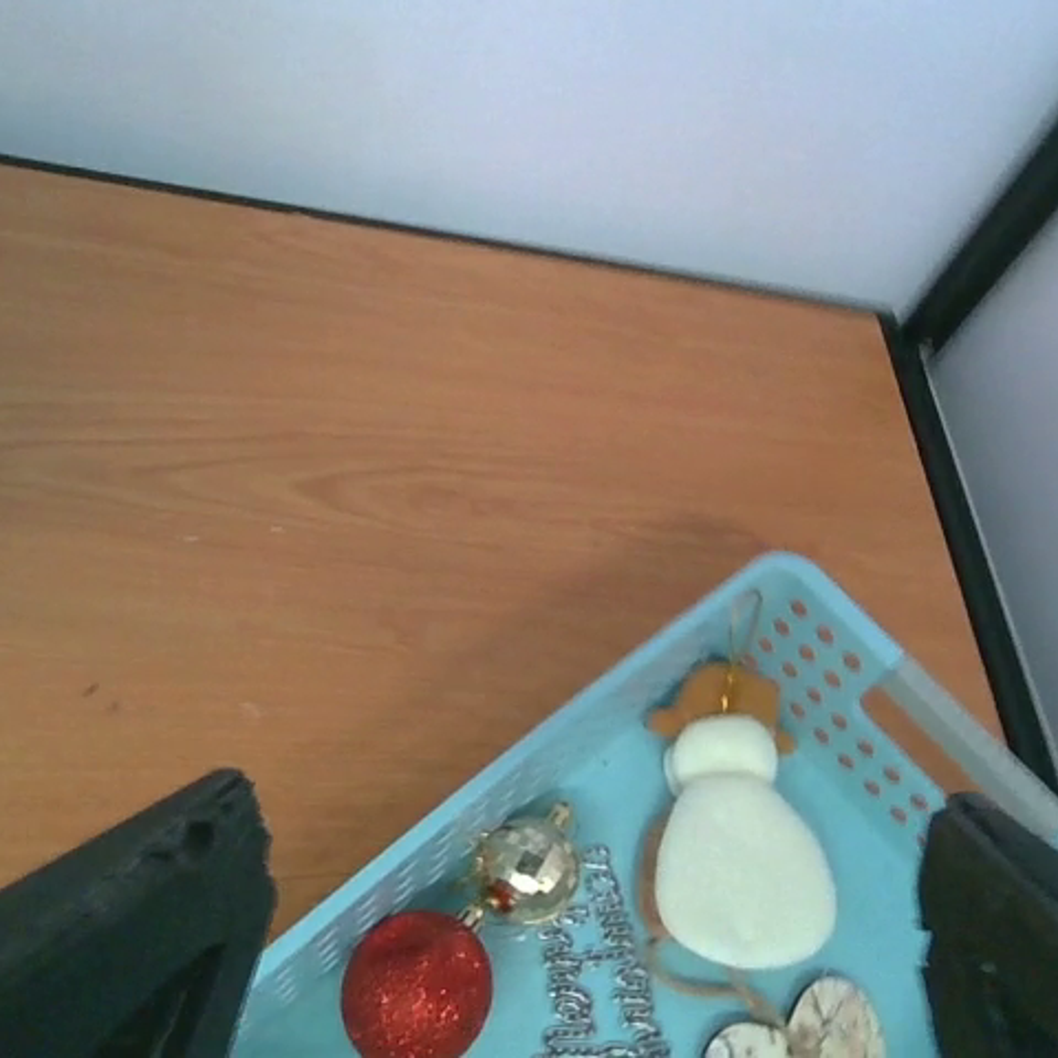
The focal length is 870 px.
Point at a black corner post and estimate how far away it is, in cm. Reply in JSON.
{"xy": [1054, 166], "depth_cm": 50.9}
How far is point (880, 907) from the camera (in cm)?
35.8
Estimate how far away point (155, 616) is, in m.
0.355
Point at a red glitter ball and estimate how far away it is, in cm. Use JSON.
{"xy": [413, 986], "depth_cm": 26.5}
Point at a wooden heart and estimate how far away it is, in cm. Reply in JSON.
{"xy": [803, 1019], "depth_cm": 32.3}
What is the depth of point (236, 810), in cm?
9.0
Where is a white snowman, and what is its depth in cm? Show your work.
Pixel: (741, 860)
Endpoints: (678, 736), (777, 967)
Size in the image = √((777 − 678)² + (967 − 736)²) = 251 px
Physical size ≈ 9.5 cm
Depth = focal length × physical size / size in the image = 870 × 9.5 / 251 = 32.9 cm
